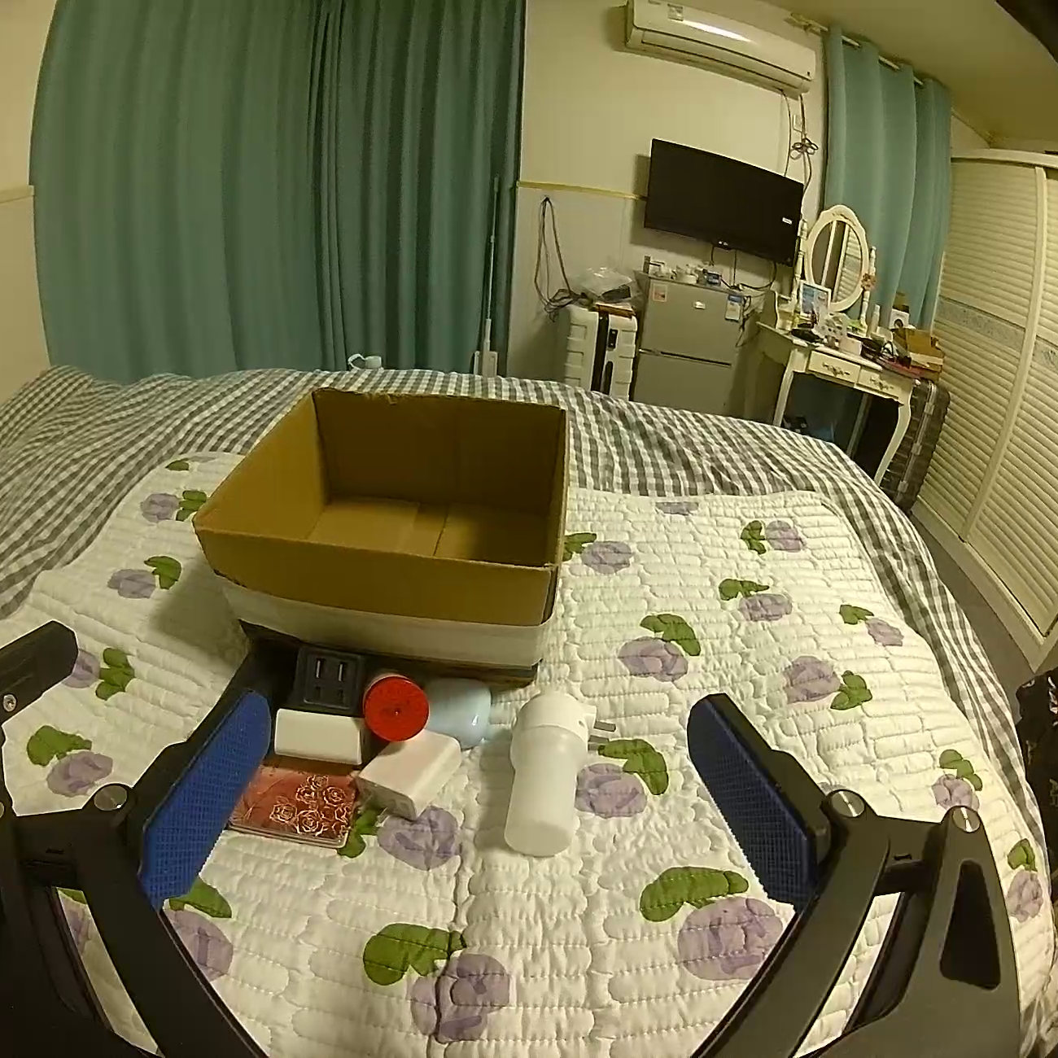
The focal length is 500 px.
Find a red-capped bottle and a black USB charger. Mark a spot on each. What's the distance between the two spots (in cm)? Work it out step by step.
Red-capped bottle: pixel (395, 709), depth ≈ 26.4 cm
Black USB charger: pixel (325, 676), depth ≈ 27.6 cm
Difference across the image ≈ 4.5 cm
Depth difference = 27.6 − 26.4 = 1.2 cm
Straight-line distance = √(difference across the image² + depth difference²) = √(4.5² + 1.2²) = 4.7 cm
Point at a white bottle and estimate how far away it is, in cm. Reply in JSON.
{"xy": [545, 774], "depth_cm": 23.6}
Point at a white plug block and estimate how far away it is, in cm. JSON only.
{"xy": [411, 771], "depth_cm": 25.5}
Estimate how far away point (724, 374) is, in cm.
181.1
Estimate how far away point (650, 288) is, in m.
1.633
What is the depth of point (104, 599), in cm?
31.2
